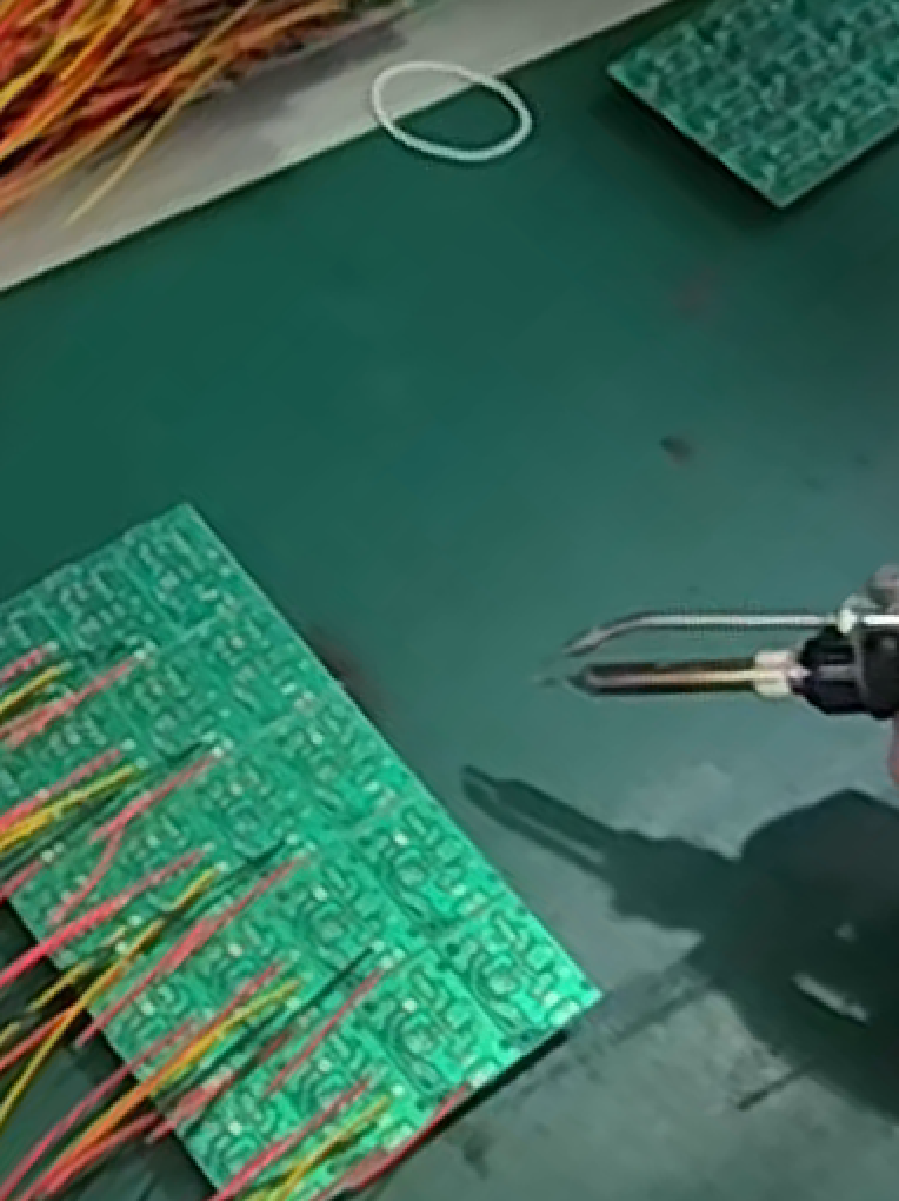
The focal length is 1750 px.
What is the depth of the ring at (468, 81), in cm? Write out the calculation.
Opposite edges: (370, 82), (529, 136)
Physical size ~ 5.6 cm
Apparent size = sqrt((529 - 370)**2 + (136 - 82)**2) = 168 px
Depth = focal length * physical size / apparent size = 1750 * 5.6 / 168 = 58.3 cm
